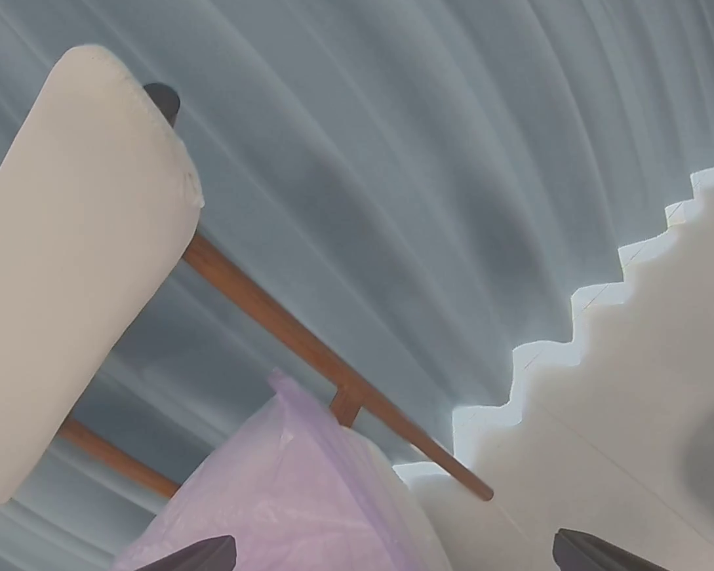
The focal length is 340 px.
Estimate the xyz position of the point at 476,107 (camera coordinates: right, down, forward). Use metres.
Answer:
(0.164, -0.262, 0.463)

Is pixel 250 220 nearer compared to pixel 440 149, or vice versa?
pixel 250 220

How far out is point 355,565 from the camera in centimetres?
13.4

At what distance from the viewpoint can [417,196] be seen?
555mm

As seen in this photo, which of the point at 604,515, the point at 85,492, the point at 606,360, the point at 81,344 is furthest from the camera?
the point at 606,360

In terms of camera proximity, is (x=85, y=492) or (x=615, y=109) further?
(x=615, y=109)

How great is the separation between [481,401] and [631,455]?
305 mm

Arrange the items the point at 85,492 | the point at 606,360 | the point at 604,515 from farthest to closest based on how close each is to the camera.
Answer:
the point at 606,360
the point at 85,492
the point at 604,515

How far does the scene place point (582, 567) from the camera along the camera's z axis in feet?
0.179

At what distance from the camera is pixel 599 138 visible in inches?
24.61

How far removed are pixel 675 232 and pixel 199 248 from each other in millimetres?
1037

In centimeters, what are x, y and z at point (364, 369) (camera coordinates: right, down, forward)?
(1.0, 12.9, 51.8)

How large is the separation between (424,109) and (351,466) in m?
0.498

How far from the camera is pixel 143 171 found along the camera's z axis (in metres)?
0.179

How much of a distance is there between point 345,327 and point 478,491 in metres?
0.370

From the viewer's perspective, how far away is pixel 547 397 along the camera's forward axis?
0.598 metres

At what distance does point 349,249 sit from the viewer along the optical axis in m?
0.524

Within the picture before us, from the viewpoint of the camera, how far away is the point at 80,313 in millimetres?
265

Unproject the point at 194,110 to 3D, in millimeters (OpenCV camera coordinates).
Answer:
(-224, -250, 445)

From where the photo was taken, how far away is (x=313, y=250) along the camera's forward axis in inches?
21.28

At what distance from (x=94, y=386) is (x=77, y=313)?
0.266 meters

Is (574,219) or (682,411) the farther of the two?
(574,219)

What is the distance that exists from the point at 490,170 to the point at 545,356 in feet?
1.434
